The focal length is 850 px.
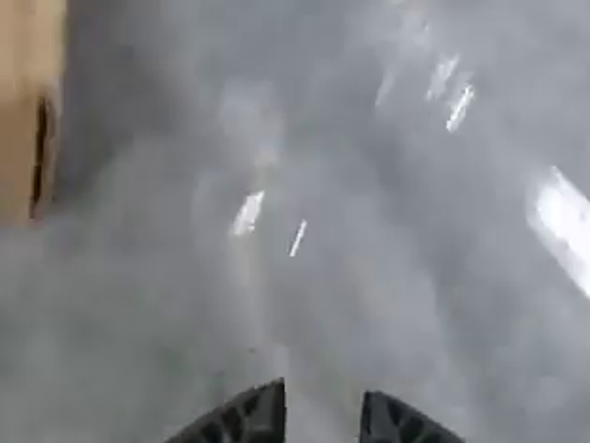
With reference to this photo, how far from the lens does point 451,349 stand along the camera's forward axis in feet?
0.62

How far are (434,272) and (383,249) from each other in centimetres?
1.3

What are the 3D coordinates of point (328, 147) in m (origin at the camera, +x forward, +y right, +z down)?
(0.203, 0.008, -0.017)

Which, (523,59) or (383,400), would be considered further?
(523,59)

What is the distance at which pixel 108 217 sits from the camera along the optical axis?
184mm

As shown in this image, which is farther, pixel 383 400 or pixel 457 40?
pixel 457 40

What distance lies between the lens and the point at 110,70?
199 mm

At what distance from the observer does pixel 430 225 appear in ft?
0.66

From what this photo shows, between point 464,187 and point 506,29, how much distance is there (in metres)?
0.05

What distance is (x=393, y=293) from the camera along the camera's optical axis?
192mm

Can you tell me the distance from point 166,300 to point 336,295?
0.04 metres

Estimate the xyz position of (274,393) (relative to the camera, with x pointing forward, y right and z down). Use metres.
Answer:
(0.127, -0.003, 0.026)

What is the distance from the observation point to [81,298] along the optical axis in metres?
0.18

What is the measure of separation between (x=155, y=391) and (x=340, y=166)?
67mm

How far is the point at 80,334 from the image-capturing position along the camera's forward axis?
0.17m

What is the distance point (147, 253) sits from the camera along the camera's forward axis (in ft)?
0.60
